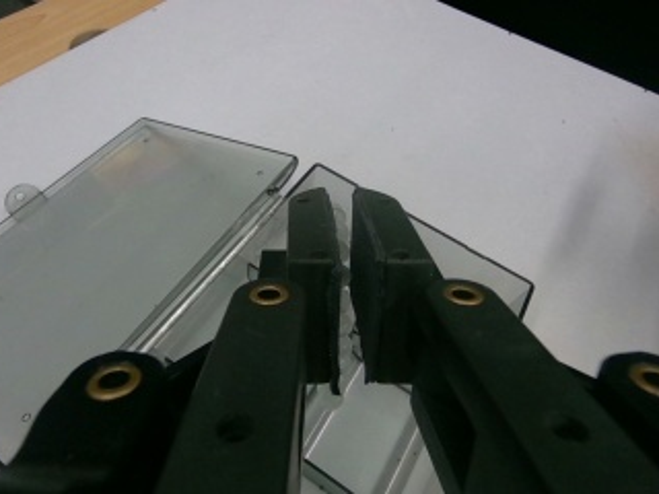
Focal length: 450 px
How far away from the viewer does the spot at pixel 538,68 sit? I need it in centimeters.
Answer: 39.7 cm
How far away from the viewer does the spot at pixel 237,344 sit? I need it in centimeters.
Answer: 6.6 cm
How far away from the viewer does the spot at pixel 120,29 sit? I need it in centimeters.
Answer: 33.9 cm
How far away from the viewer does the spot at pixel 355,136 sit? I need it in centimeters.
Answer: 31.6 cm
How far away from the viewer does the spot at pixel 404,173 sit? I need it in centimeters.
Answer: 30.3 cm
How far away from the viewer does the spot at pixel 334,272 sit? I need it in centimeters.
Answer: 8.8 cm
